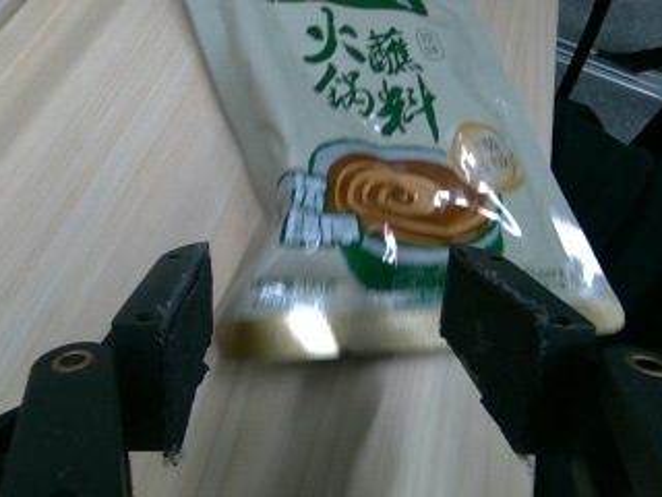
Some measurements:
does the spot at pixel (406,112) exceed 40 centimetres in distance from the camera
no
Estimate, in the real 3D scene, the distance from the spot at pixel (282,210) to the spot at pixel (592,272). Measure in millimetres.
102
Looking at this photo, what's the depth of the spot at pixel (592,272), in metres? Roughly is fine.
0.15
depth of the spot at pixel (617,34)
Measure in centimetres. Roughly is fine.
147
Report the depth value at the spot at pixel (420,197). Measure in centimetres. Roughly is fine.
14
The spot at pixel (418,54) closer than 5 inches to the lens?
no
